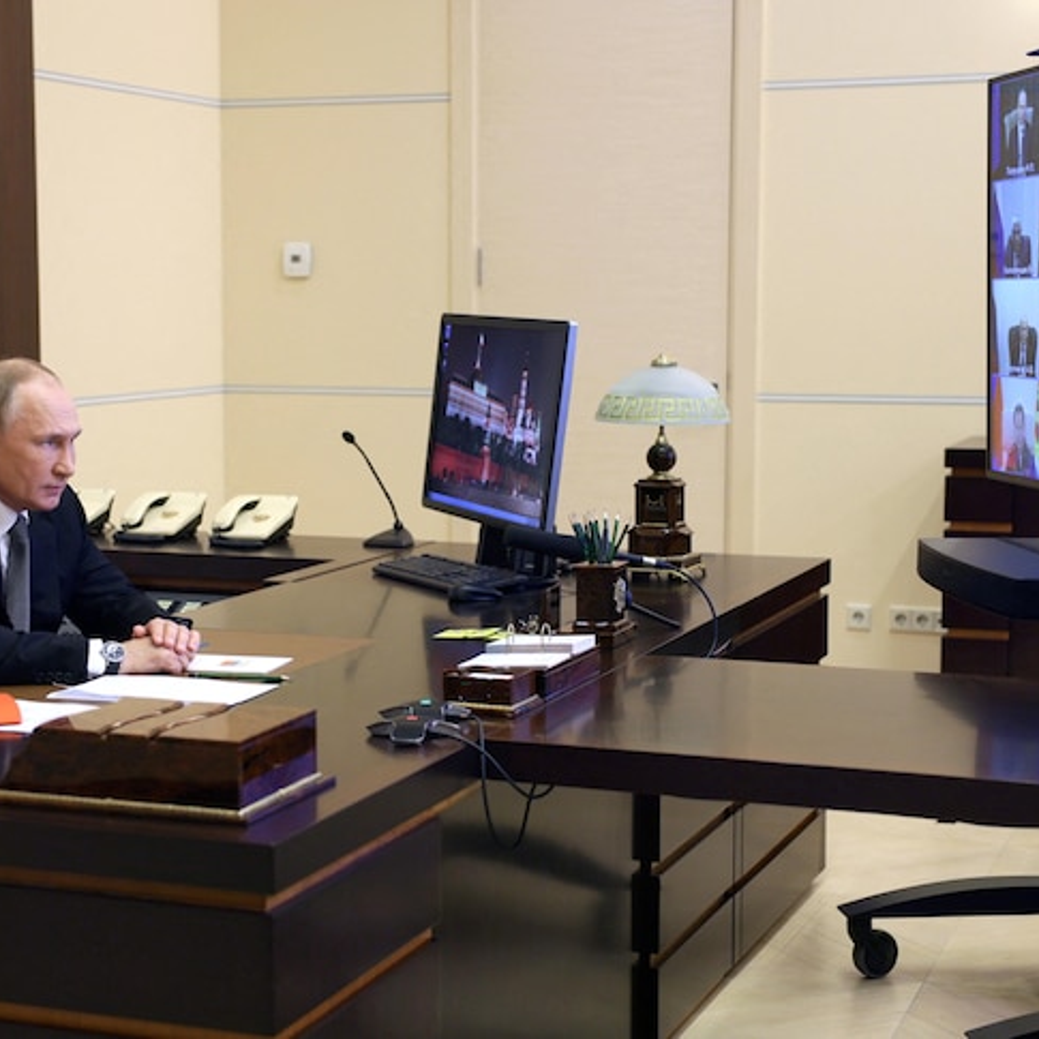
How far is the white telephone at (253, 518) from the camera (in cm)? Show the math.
Edges: (211, 522), (294, 521)
True size across the line of sight ≈ 19.7 cm
Apparent size = √((294 - 211)² + (522 - 521)²) = 83 px
Focal length ≈ 1980 px
Depth = focal length × true size / apparent size = 1980 × 19.7 / 83 = 470.0 cm
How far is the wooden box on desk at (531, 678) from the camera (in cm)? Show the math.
Edges: (443, 688), (599, 672)
True size across the line of sight ≈ 21.5 cm
Apparent size = √((599 - 443)² + (688 - 672)²) = 157 px
Depth = focal length × true size / apparent size = 1980 × 21.5 / 157 = 271.1 cm
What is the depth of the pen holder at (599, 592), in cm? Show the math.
Edges: (599, 564), (599, 628)
True size across the line of sight ≈ 10.6 cm
Apparent size = 628 - 564 = 64 px
Depth = focal length × true size / apparent size = 1980 × 10.6 / 64 = 327.9 cm
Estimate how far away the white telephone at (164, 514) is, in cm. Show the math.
Edges: (111, 521), (202, 521)
True size across the line of sight ≈ 21.8 cm
Apparent size = 202 - 111 = 91 px
Depth = focal length × true size / apparent size = 1980 × 21.8 / 91 = 474.3 cm
